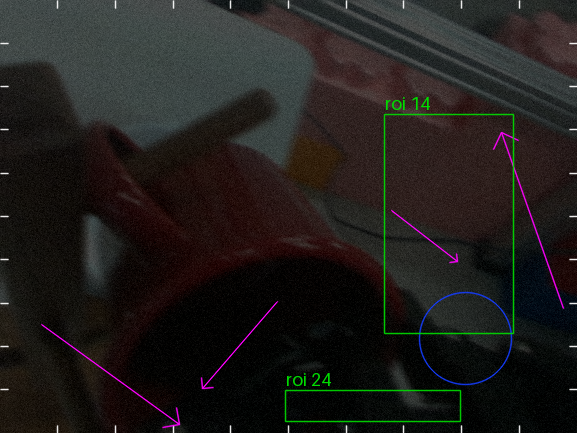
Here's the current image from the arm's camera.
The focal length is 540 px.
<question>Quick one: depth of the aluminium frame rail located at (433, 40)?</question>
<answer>~78 centimetres.</answer>
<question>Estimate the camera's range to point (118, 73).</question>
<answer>~52 centimetres.</answer>
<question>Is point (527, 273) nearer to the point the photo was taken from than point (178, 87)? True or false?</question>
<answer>False.</answer>
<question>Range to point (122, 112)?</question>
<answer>~50 centimetres.</answer>
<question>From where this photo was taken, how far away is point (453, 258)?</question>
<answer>~127 centimetres.</answer>
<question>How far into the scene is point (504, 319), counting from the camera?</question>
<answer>~123 centimetres.</answer>
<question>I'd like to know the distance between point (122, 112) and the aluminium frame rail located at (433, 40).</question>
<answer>~48 centimetres.</answer>
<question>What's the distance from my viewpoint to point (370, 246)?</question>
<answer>~122 centimetres.</answer>
